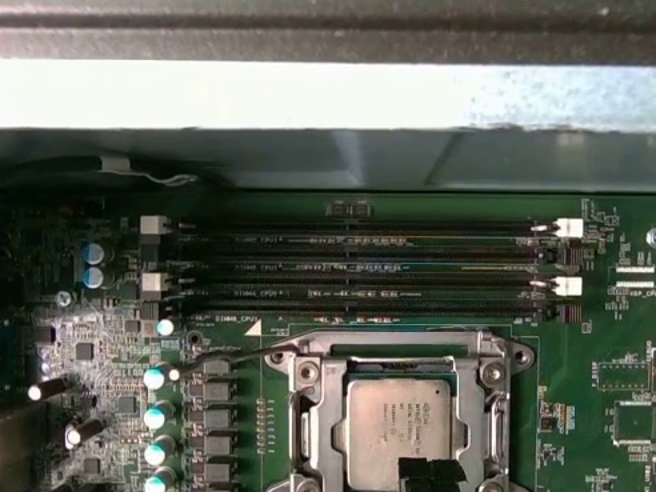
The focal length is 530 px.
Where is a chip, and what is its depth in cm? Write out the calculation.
Pixel: (399, 418)
Edge pixels: (348, 435), (449, 435)
Size in the image = 449 - 348 = 101 px
Actual size ≈ 3.8 cm
Distance = focal length × actual size / size in the image = 530 × 3.8 / 101 = 19.9 cm
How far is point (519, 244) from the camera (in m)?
0.20
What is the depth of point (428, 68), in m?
0.05
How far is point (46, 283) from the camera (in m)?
0.20
